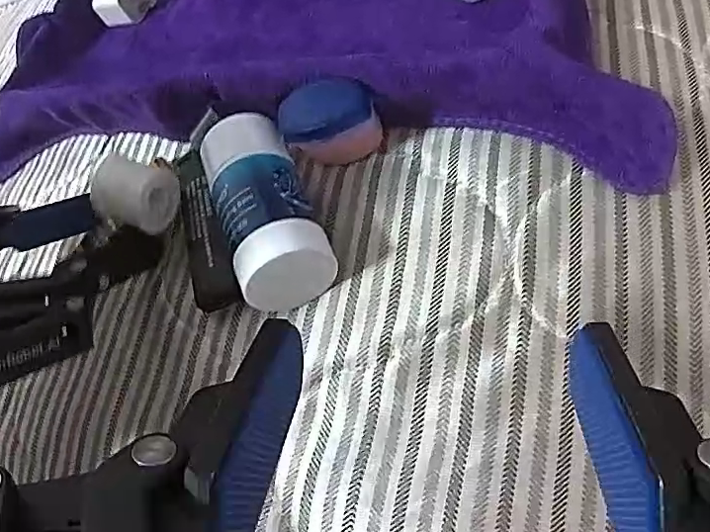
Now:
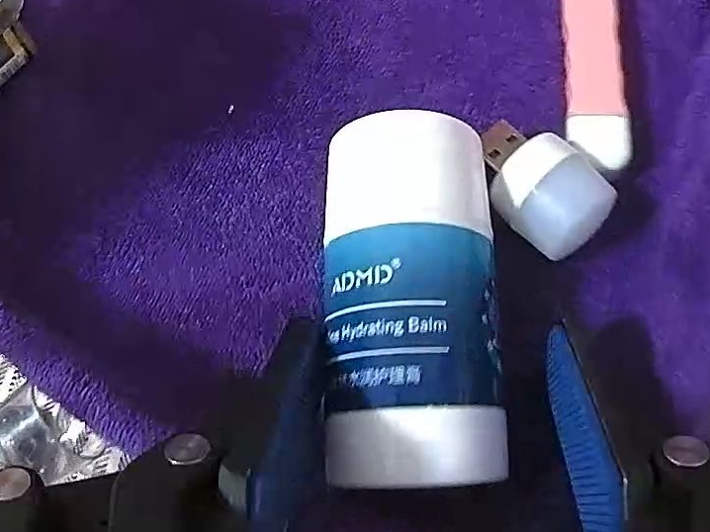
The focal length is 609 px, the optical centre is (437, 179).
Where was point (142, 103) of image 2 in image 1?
[257, 8]
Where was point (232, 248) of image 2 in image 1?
[328, 38]
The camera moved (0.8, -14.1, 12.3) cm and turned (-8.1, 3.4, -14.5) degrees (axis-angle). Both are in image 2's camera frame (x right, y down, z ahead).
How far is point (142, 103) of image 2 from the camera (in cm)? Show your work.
Match in image 1: (257, 8)
Lens distortion: too large to triangulate
Estimated depth ≈ 17.8 cm
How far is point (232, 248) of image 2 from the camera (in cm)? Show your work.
Match in image 1: (328, 38)
Lens distortion: too large to triangulate
Estimated depth ≈ 15.3 cm
